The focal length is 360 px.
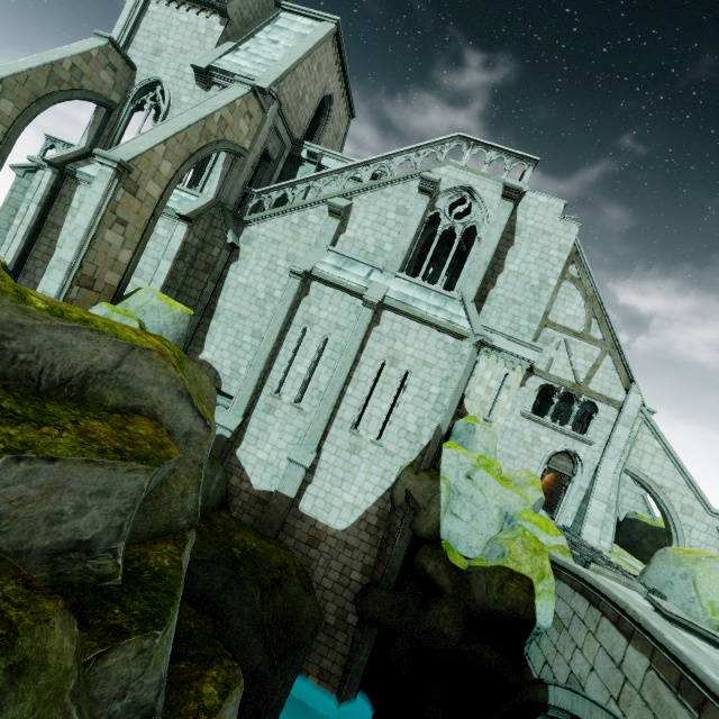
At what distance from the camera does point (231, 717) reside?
6.32m

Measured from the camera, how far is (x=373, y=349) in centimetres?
1395

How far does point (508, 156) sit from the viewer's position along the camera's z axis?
1488 cm

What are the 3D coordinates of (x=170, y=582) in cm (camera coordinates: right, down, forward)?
(-271, 319, 514)

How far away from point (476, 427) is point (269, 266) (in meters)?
11.0

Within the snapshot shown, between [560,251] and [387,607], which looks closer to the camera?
[387,607]

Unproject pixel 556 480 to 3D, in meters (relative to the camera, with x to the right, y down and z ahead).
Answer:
(11.02, 6.75, 20.09)

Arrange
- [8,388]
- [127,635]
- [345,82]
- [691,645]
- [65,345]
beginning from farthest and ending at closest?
[345,82], [691,645], [65,345], [8,388], [127,635]

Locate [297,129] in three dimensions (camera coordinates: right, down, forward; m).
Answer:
(-3.29, -12.13, 18.98)

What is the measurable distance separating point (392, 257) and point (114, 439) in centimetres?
1211

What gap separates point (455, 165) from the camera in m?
15.0

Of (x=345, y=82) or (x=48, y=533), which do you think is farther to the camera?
(x=345, y=82)

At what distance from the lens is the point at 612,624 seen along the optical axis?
739 centimetres

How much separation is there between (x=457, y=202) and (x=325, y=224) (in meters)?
6.62

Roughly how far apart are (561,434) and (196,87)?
23.0m

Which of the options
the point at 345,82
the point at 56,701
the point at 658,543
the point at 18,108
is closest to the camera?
the point at 56,701

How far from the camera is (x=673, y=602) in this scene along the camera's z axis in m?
11.0

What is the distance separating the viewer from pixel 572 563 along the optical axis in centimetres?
923

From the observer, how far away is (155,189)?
12133 millimetres

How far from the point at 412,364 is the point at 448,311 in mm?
2472

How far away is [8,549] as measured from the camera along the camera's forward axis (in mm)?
3918

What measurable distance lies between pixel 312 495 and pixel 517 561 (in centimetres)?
709

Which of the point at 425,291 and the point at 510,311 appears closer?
the point at 425,291
